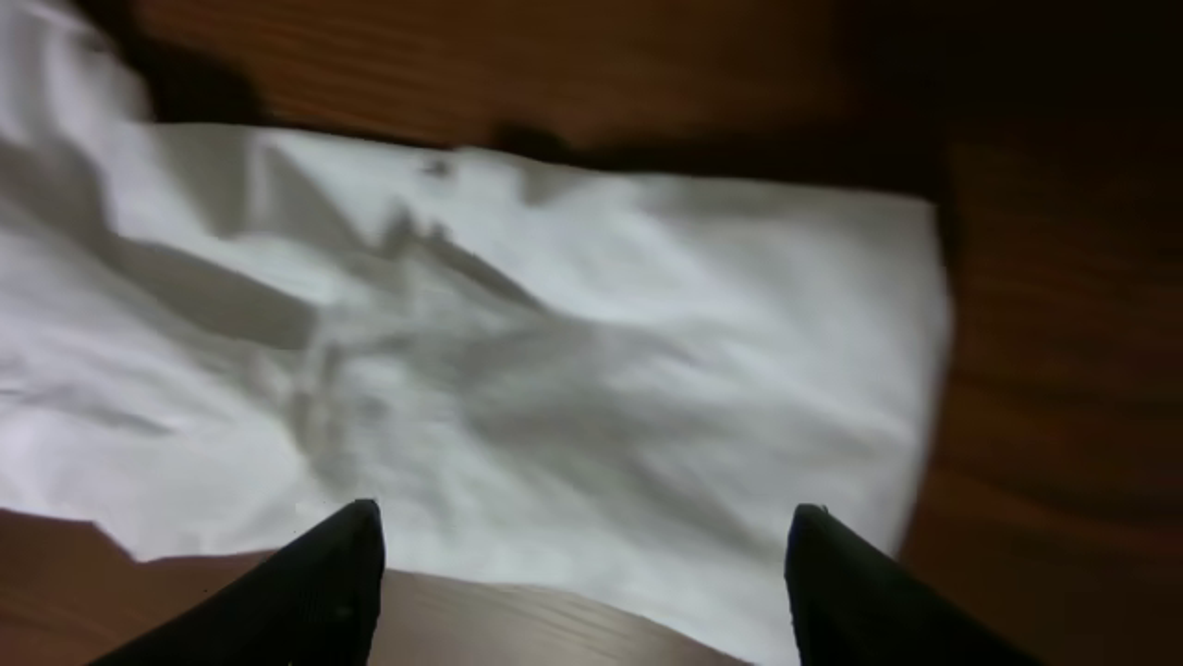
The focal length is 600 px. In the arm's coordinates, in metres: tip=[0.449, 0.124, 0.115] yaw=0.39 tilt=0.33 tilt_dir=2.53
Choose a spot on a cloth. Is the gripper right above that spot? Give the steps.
Cloth: pixel (594, 361)
Going straight down, the gripper lands at: (646, 389)
Offset right in the image ≈ -0.018 m
Offset up in the image ≈ 0.009 m
Image right, in the arm's axes = (cos(yaw), sin(yaw)) = (cos(0.39), sin(0.39)) = (0.925, 0.380)
Image up, in the arm's axes = (-sin(yaw), cos(yaw)) = (-0.380, 0.925)
Move = offset right × image right + offset up × image up = -0.018 × (0.925, 0.380) + 0.009 × (-0.380, 0.925) = (-0.020, 0.001) m
Target = tip + move = (0.449, 0.124) + (-0.020, 0.001) = (0.429, 0.125) m
Length of the move = √((-0.020)² + 0.001²) = 0.02002 m
Lined up (within 0.02 m)? 0.02002 ≥ 0.02, so no
